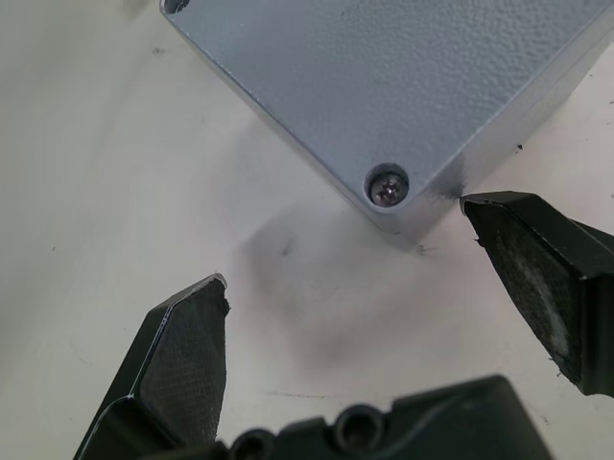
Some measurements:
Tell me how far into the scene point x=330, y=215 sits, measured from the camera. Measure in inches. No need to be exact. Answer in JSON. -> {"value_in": 5}
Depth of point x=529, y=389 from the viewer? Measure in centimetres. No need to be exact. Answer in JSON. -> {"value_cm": 10}
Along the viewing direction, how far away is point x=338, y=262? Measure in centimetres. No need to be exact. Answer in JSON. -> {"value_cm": 11}
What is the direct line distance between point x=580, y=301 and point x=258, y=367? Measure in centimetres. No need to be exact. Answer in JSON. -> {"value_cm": 8}
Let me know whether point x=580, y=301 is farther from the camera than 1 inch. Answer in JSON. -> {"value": true}
